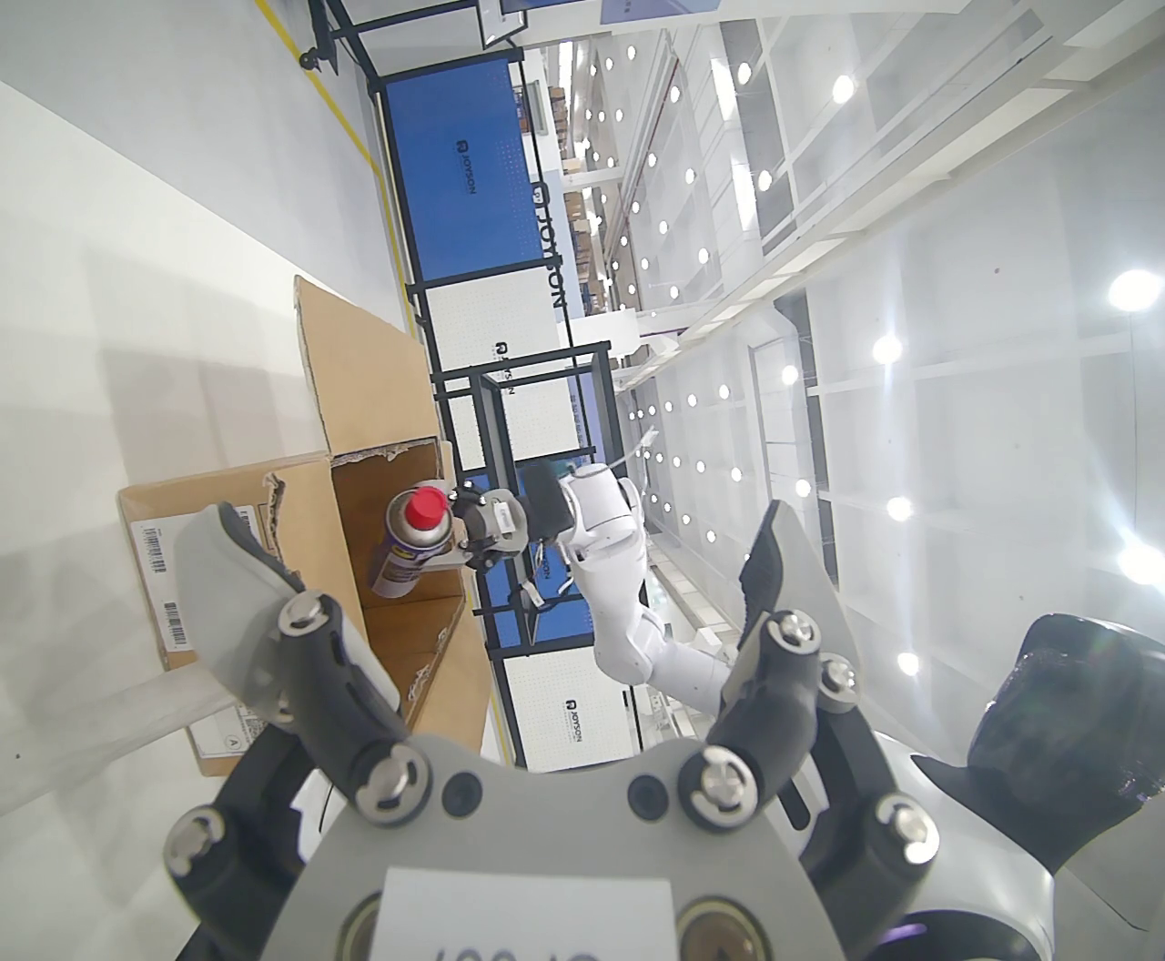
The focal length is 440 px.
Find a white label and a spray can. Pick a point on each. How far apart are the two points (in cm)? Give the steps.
White label: pixel (156, 535), depth: about 30.7 cm
Spray can: pixel (419, 525), depth: about 39.2 cm
Gap across the image: about 17.2 cm
Depth gap = 39.2 - 30.7 = 8.5 cm
Total distance = sqrt(gap across the image^2 + depth gap^2) = sqrt(17.2^2 + 8.5^2) = 19.2 cm
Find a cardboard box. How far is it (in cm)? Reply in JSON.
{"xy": [374, 409], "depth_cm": 37.0}
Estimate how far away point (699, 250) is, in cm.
576.6
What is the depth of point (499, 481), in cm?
119.1
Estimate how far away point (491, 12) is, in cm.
218.6
